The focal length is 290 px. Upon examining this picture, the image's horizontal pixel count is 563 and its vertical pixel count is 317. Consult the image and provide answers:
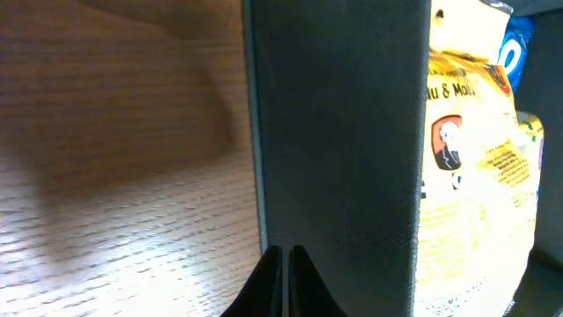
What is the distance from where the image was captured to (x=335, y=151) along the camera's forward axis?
0.088 meters

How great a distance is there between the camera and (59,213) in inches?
3.82

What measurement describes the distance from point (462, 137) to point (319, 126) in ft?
0.153

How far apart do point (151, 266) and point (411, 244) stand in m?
0.100

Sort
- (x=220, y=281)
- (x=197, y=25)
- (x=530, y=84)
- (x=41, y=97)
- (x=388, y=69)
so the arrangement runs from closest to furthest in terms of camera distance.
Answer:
(x=388, y=69) → (x=41, y=97) → (x=197, y=25) → (x=220, y=281) → (x=530, y=84)

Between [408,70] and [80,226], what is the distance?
11.6 centimetres

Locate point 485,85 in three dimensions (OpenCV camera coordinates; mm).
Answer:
(77, -28, 108)

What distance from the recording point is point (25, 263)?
0.094 metres

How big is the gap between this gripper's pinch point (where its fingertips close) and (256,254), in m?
0.052

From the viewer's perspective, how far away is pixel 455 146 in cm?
9.0

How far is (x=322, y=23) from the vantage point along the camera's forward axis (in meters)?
0.083

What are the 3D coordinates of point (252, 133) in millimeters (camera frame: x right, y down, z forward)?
(-14, -12, 130)

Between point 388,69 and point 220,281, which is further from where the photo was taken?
point 220,281

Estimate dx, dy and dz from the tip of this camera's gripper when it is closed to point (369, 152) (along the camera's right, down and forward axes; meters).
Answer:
(0.024, -0.035, -0.018)

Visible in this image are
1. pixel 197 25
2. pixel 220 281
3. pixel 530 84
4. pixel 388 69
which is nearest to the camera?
pixel 388 69

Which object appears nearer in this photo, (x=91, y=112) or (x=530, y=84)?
(x=91, y=112)

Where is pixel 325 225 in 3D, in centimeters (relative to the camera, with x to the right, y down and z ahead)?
(1.4, 2.3, 9.7)

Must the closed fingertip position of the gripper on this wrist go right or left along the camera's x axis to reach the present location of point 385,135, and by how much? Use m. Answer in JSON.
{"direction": "right", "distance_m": 0.027}

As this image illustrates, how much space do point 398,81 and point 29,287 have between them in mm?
132

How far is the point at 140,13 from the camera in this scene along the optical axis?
100 millimetres

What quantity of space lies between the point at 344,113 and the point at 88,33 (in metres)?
0.087

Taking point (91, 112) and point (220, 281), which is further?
point (220, 281)

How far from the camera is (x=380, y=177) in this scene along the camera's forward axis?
2.94 inches

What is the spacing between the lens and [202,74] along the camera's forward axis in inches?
4.50

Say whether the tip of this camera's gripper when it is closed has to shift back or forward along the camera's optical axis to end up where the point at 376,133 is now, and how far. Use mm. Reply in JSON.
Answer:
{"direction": "back", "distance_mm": 21}

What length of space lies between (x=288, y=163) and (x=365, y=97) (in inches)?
1.81

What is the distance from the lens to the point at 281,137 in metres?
0.113
